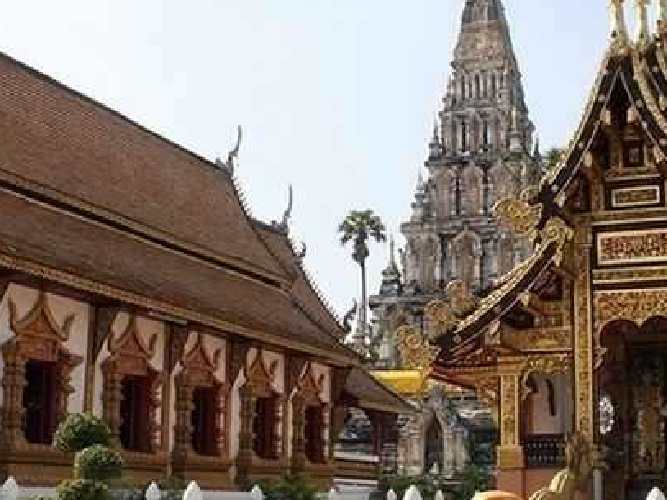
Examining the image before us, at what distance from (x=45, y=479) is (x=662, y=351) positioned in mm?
7616

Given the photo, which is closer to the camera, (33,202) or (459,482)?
(33,202)

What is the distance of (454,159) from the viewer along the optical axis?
6437 cm

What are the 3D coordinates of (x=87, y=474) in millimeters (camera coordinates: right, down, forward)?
(-1688, 1543, 9060)

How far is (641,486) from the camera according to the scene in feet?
46.4

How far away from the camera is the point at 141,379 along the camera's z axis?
18817mm

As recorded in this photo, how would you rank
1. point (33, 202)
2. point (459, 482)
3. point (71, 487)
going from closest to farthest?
point (71, 487) < point (33, 202) < point (459, 482)

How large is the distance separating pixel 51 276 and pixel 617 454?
692 cm

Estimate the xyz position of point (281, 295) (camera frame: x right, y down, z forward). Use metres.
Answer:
(-1.02, 0.90, 25.41)

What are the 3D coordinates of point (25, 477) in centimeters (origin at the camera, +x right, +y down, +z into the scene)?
(-366, 271, 1572)

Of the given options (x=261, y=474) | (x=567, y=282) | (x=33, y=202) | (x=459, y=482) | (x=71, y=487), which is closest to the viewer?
(x=71, y=487)

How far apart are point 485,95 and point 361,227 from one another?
1259 cm

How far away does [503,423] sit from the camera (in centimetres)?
1320

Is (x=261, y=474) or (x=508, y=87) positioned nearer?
(x=261, y=474)

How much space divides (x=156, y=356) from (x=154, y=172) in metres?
6.23

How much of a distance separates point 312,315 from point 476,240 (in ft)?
125

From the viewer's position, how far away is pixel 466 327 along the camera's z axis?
13031 mm

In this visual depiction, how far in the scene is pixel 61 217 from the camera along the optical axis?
1878 cm

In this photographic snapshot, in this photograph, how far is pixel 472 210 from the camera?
64.0 meters

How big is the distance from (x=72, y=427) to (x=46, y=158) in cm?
1096

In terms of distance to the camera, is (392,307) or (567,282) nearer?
(567,282)

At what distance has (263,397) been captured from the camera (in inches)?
888

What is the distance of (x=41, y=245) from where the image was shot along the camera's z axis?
16.5m
